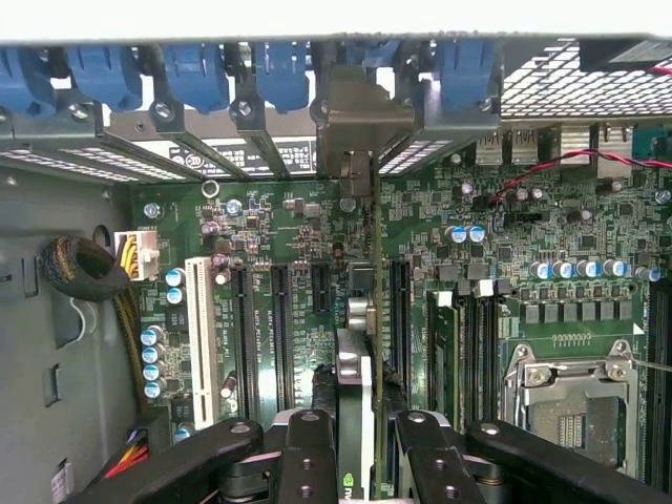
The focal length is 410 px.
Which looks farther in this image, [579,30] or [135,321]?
[135,321]

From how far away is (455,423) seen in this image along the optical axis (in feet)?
0.696

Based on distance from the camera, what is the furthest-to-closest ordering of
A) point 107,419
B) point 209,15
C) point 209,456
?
point 107,419 > point 209,456 > point 209,15

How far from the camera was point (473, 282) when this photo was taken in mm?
212

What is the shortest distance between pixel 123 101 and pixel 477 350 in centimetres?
19.7

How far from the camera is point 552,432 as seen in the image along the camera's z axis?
22.6 cm

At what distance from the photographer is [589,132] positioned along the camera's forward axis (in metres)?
0.191

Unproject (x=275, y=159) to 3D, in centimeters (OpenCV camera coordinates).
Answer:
(-2.2, -3.6, 15.4)

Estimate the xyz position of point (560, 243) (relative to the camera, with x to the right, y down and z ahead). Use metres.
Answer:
(0.121, -0.007, 0.220)

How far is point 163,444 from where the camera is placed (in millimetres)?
205

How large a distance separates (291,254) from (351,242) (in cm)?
3.2

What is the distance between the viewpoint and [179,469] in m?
0.082

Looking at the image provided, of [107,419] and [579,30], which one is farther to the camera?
[107,419]

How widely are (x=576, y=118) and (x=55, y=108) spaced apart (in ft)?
0.639

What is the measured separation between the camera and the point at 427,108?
0.344ft

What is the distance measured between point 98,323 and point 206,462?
0.421ft

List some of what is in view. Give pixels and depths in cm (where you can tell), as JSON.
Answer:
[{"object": "empty CPU socket", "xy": [573, 400], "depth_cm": 22.4}, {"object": "green motherboard", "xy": [504, 242], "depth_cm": 21.9}, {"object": "bundled black cable", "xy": [85, 273]}, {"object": "gpu", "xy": [356, 393]}]

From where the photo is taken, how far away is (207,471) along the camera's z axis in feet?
0.284
